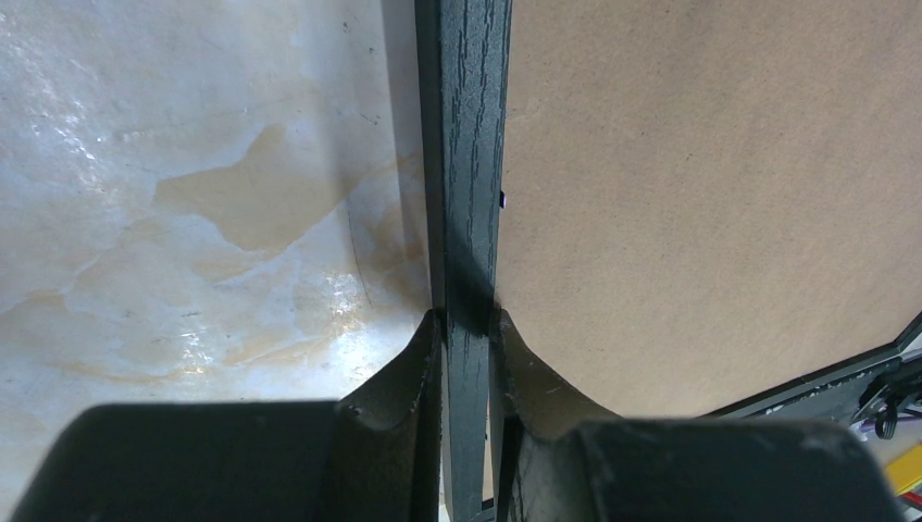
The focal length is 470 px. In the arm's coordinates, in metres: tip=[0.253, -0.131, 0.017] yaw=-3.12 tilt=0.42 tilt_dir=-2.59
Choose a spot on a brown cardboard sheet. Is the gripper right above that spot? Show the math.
Brown cardboard sheet: pixel (712, 225)
Spot straight below the gripper: (468, 322)
Error right in the picture ≈ 0.091 m
Error up in the picture ≈ 0.016 m
Picture right, in the arm's axes = (cos(yaw), sin(yaw)) = (cos(-3.12), sin(-3.12)) = (-1.000, -0.022)
Picture up, in the arm's axes = (-sin(yaw), cos(yaw)) = (0.022, -1.000)
Move = error right * picture right + error up * picture up = 0.091 * (-1.000, -0.022) + 0.016 * (0.022, -1.000) = (-0.091, -0.018) m
Target = tip + move = (0.253, -0.131) + (-0.091, -0.018) = (0.162, -0.149) m
Distance to move = sqrt((-0.091)^2 + (-0.018)^2) = 0.093 m
Lined up (within 0.02 m)? 0.093 >= 0.02, so no
